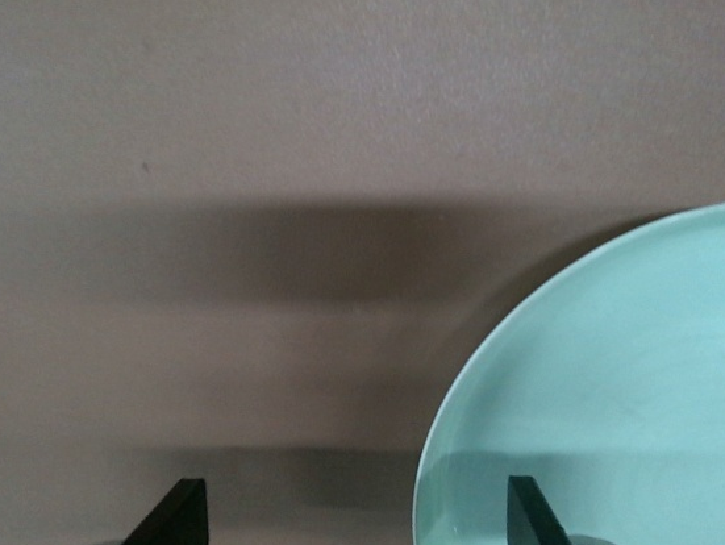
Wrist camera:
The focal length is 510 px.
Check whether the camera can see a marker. nope
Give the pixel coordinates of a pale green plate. (649, 408)
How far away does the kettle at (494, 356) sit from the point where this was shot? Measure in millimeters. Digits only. no kettle in this image
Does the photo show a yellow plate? nope
